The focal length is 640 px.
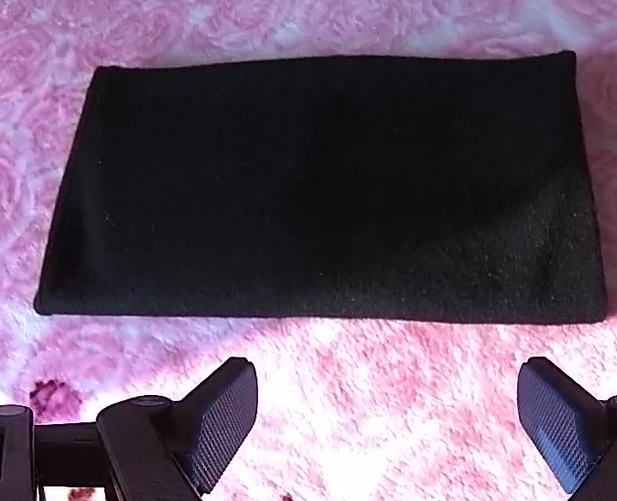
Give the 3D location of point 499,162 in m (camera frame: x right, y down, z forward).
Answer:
(0.141, -0.065, 0.456)

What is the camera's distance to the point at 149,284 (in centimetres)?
45.7

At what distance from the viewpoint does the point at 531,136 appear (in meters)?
0.454

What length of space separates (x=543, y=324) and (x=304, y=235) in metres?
0.178

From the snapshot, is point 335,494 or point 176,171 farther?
point 176,171

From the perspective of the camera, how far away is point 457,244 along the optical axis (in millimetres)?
433

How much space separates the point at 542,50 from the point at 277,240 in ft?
0.969

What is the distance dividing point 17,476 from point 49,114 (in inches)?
22.56

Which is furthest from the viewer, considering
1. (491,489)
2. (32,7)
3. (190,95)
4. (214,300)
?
(32,7)

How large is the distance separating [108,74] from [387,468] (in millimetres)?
406

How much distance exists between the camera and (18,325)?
0.475 m

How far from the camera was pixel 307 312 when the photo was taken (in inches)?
17.03

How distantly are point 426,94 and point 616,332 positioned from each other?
0.782 ft

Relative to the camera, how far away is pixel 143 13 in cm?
63.4

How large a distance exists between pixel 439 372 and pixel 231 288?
0.154 m

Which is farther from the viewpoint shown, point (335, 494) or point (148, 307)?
point (148, 307)

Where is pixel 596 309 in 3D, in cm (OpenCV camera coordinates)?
(19.0, 4.1, 39.5)

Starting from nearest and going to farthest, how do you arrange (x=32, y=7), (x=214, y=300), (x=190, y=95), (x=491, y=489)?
1. (x=491, y=489)
2. (x=214, y=300)
3. (x=190, y=95)
4. (x=32, y=7)

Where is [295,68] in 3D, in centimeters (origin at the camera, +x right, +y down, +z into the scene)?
(-1.3, -15.4, 53.2)

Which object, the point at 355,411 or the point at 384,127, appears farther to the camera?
the point at 384,127

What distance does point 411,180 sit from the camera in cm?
46.4

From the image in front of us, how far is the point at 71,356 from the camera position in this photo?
45.7 cm

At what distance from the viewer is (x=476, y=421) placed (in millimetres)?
390
